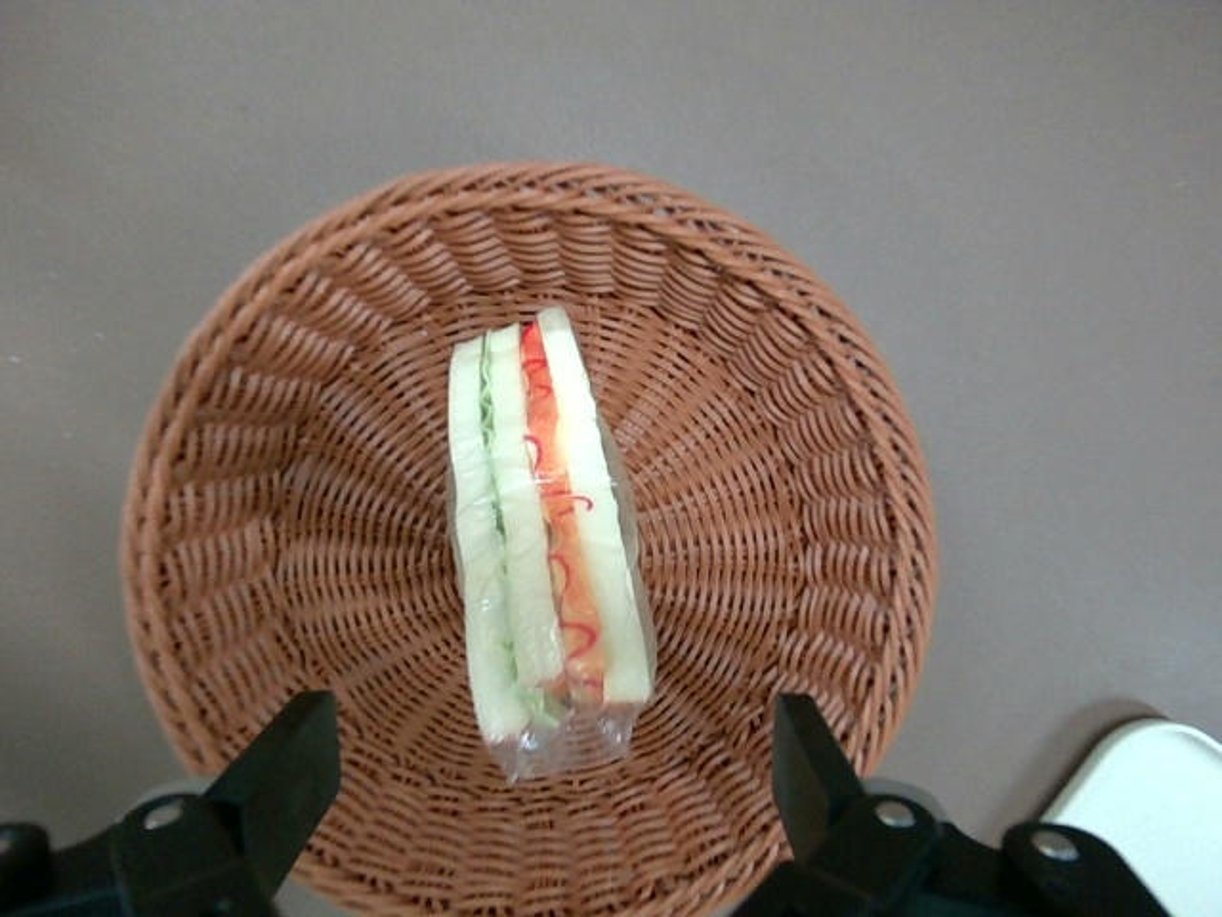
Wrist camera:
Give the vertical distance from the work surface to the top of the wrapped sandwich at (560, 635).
Approximately 12.8 cm
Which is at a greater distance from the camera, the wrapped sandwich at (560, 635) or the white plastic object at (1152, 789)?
The white plastic object
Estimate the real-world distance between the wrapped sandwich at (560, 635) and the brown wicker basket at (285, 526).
Approximately 16.0 cm
